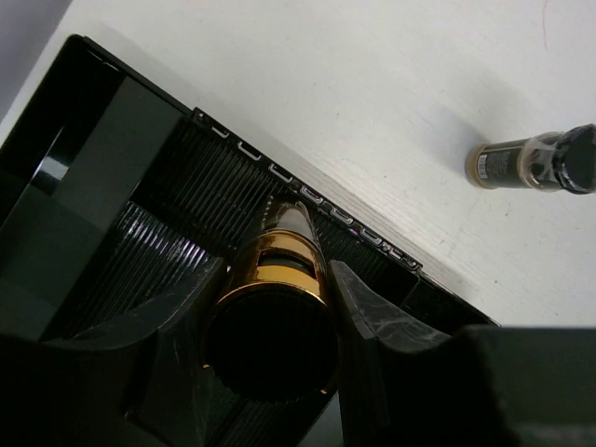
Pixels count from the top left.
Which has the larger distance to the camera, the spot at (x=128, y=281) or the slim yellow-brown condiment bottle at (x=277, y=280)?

spot at (x=128, y=281)

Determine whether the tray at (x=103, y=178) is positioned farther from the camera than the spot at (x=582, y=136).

yes

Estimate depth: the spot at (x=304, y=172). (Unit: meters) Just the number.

0.311

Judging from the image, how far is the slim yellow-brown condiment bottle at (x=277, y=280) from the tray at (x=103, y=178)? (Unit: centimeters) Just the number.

24.7

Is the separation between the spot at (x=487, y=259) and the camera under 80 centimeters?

yes

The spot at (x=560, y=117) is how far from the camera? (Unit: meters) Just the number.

0.320

